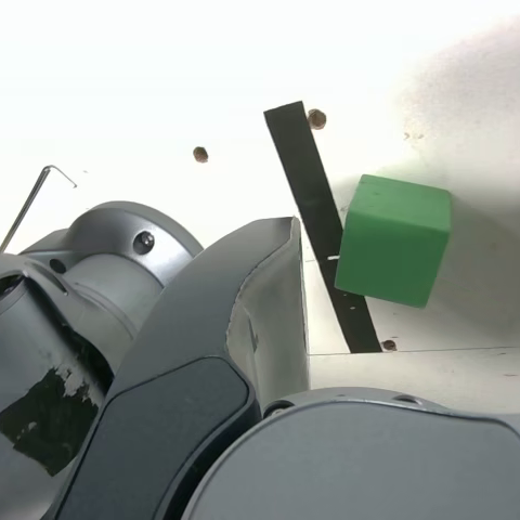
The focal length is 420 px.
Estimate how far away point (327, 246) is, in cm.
22.3
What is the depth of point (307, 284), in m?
0.24
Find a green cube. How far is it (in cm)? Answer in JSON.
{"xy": [398, 219], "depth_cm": 16.2}
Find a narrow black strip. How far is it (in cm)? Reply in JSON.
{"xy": [287, 121], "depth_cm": 19.3}
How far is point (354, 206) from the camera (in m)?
0.17
